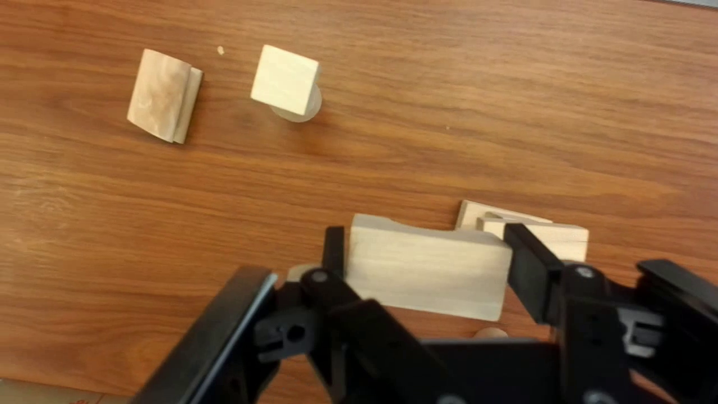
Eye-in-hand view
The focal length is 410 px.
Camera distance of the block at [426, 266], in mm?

156mm.

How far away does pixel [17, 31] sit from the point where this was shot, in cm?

29.5cm.

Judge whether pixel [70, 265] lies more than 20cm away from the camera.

Yes.

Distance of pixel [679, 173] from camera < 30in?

Yes.

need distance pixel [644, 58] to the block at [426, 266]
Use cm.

25.4cm.

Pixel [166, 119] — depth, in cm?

27.0cm.

